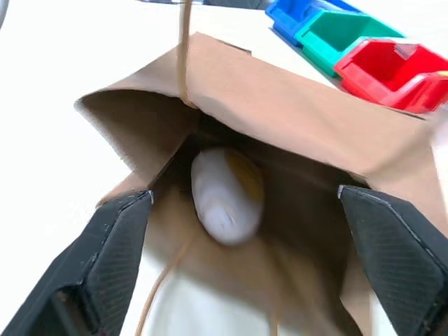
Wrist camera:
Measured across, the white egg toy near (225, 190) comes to 5.6 cm.
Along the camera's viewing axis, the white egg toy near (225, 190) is 20.1 cm out.
